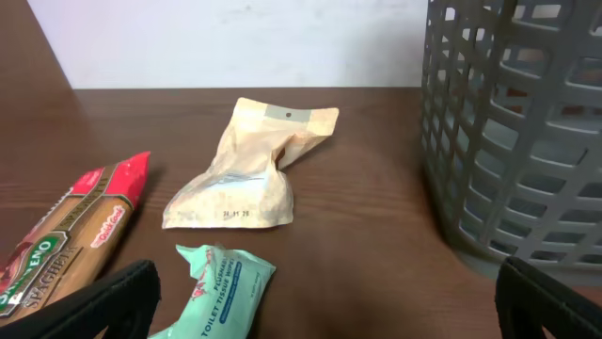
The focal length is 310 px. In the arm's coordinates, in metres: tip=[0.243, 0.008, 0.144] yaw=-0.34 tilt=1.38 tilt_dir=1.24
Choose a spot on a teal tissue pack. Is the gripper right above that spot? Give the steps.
Teal tissue pack: pixel (221, 292)
Going straight down, the gripper lands: below the picture
Error right in the picture: about -0.061 m
Error up in the picture: about 0.063 m
Picture right, in the arm's axes = (cos(yaw), sin(yaw)) = (cos(-0.34), sin(-0.34)) = (0.943, -0.333)
Picture up, in the arm's axes = (-sin(yaw), cos(yaw)) = (0.333, 0.943)
Move = error right * picture right + error up * picture up = -0.061 * (0.943, -0.333) + 0.063 * (0.333, 0.943) = (-0.037, 0.080) m
Goal = tip + move = (0.243, 0.008) + (-0.037, 0.080) = (0.206, 0.088) m
Length of the move = sqrt((-0.037)^2 + 0.080^2) = 0.088 m
Lined up (within 0.02 m)? 0.088 >= 0.02, so no
